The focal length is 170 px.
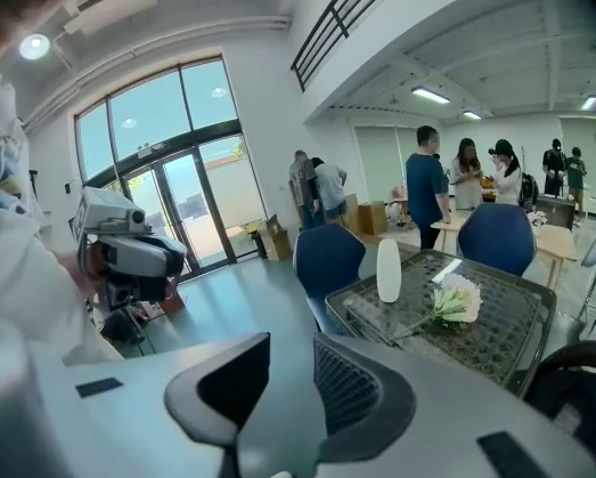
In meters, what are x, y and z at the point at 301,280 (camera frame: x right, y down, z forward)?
(0.021, 0.244, 1.004)

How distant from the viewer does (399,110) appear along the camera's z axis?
377.5 centimetres

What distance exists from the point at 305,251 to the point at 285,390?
955 mm

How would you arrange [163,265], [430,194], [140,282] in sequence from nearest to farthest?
1. [163,265]
2. [140,282]
3. [430,194]

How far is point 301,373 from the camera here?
3.344ft

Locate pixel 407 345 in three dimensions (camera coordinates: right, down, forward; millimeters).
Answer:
(285, 267, 355)

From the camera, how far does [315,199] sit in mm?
2463

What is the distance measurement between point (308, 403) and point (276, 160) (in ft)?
11.760

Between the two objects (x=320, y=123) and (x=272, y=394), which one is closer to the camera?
(x=272, y=394)

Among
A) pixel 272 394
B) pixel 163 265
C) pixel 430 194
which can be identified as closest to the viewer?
pixel 163 265

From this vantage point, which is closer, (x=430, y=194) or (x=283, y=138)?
(x=430, y=194)

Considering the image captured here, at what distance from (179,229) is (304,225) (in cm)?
247.7

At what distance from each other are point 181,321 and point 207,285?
927mm

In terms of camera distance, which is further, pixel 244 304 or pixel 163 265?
pixel 244 304

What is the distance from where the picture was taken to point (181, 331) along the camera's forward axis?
5.497ft

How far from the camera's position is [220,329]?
5.390 feet

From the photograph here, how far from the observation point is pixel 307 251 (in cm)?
103.8

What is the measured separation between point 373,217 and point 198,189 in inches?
144.25

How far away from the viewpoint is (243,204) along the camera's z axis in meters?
3.406

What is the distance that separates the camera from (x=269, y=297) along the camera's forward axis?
2080 mm

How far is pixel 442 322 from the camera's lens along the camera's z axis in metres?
0.378

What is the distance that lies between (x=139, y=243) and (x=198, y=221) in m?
3.537

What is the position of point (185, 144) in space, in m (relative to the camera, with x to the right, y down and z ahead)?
(-2.137, -1.858, 2.742)
